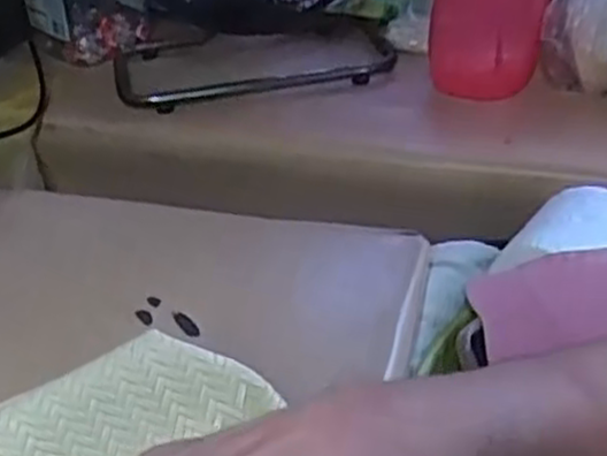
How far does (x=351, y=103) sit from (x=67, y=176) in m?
0.31

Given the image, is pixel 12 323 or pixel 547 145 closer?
pixel 12 323

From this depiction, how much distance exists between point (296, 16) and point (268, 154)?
232 millimetres

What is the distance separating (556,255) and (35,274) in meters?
0.37

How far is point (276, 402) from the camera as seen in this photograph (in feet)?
1.37

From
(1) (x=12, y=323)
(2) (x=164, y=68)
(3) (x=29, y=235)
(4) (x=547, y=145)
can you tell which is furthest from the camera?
(2) (x=164, y=68)

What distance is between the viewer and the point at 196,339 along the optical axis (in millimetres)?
565

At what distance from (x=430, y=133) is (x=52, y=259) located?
0.39 m

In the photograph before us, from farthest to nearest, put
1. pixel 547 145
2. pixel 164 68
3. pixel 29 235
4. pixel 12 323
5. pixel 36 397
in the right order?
1. pixel 164 68
2. pixel 547 145
3. pixel 29 235
4. pixel 12 323
5. pixel 36 397

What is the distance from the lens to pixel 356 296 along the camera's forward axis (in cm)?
63.0

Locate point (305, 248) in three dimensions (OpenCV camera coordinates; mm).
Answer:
(-1, 16, 652)

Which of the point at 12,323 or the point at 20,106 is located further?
the point at 20,106

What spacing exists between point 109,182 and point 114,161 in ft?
0.08

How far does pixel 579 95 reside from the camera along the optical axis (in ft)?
2.79

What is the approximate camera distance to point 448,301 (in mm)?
664

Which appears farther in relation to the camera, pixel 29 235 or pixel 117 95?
pixel 117 95

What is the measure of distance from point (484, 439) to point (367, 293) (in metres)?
0.34

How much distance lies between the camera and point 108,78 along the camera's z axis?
889 mm

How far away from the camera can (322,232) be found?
662 mm

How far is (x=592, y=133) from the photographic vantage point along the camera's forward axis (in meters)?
0.86

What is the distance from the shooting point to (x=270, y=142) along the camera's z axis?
2.762ft

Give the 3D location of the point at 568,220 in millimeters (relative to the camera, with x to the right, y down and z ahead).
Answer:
(189, -5, 663)

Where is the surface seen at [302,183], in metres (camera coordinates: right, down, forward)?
(-0.003, -0.042, 0.833)
